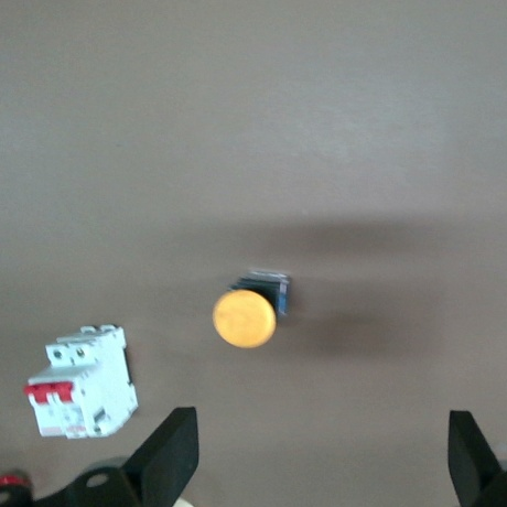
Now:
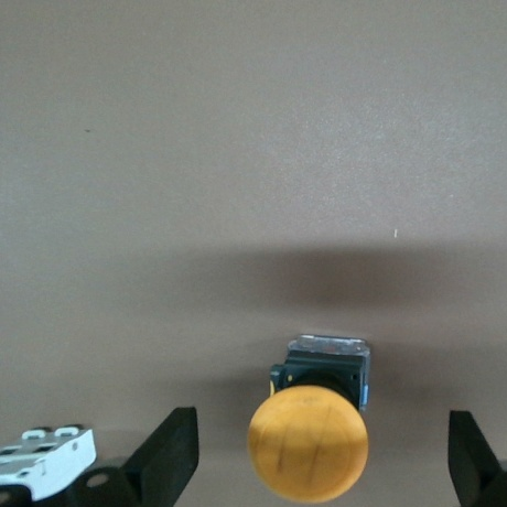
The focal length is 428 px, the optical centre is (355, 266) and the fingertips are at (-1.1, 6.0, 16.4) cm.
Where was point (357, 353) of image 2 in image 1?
[278, 280]
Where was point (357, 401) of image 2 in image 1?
[274, 304]
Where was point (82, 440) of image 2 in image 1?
[118, 333]
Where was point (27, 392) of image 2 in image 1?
[82, 304]
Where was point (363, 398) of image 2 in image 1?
[282, 305]
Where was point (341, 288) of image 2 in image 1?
[272, 243]
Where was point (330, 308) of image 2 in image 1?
[266, 255]
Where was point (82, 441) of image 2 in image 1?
[118, 334]
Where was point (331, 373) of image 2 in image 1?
[260, 289]
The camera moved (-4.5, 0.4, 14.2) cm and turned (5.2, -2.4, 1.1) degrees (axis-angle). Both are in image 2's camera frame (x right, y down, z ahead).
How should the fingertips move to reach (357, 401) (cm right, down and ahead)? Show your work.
Same point in image 1: (274, 304)
Lens distortion: small
Corrected for the turn = (274, 304) rotated by (-5.2, 2.4, -1.1) degrees = (293, 345)
Parallax in x = 293 − 357 = -64 px
Pixels from centre = 293 − 355 = -62 px
Depth = (focal length × move right − pixels from centre × move ahead) / parallax = (428 × (-4.5) − (-62) × 14.2) / (-64) = (-1926 − (-880.4)) / (-64) = -1045.6 / (-64) = 16.3 cm
Right of the camera = (x − centre x) × depth / focal length = (357 − 355) × 16.3 / 428 = 0.1 cm
Down from the camera = (y − centre y) × depth / focal length = (401 − 266) × 16.3 / 428 = 5.1 cm
Offset = (right, down, depth) − fingertips = (0.1, 5.1, 16.3) − (-1.1, 6.0, 16.4) = (1.2, -0.9, -0.1) cm
If I closed now, would that point be between the fingertips? yes
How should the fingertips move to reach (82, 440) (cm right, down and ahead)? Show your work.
Same point in image 1: (118, 333)
Lens distortion: small
Corrected for the turn = (118, 333) rotated by (-5.2, 2.4, -1.1) degrees = (138, 376)
Parallax in y = 376 − 440 = -64 px
Pixels from centre = 376 − 266 = 110 px
Depth = (focal length × move down − pixels from centre × move ahead) / parallax = (428 × 0.4 − 110 × 14.2) / (-64) = (171.2 − 1562) / (-64) = -1390.8 / (-64) = 21.7 cm
Right of the camera ≈ -14.0 cm
Down from the camera ≈ 8.9 cm
Offset = (right, down, depth) − fingertips = (-14.0, 8.9, 21.7) − (-1.1, 6.0, 16.4) = (-12.9, 2.9, 5.3) cm
If I closed now, would that point be between the fingertips? no
